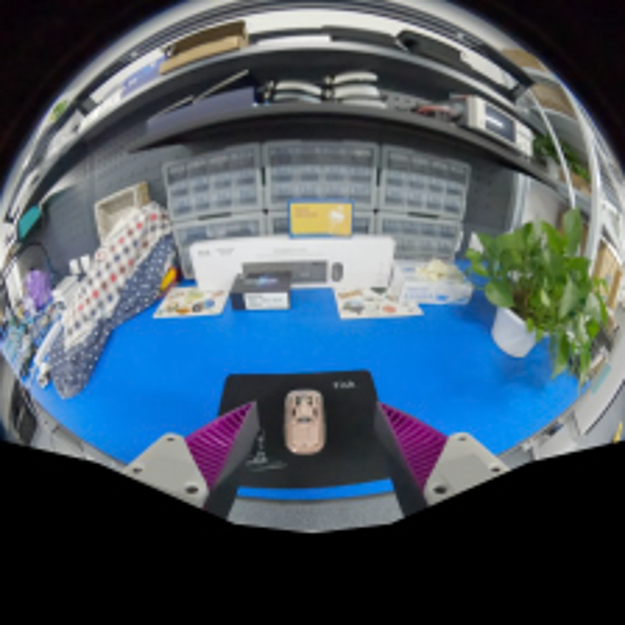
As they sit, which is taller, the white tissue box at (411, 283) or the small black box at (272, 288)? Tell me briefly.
The one that's taller is the white tissue box.
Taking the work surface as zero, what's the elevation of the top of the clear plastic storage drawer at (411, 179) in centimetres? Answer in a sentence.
Measured up from the work surface, the highest point of the clear plastic storage drawer at (411, 179) is at 36.8 centimetres.
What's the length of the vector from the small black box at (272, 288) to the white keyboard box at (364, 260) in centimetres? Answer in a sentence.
The direct distance between the small black box at (272, 288) and the white keyboard box at (364, 260) works out to 24.6 centimetres.
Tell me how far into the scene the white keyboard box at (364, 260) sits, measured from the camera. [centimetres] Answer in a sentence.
The camera's distance to the white keyboard box at (364, 260) comes out to 61.5 centimetres.
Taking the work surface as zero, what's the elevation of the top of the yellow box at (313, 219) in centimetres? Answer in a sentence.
Measured up from the work surface, the highest point of the yellow box at (313, 219) is at 22.8 centimetres.
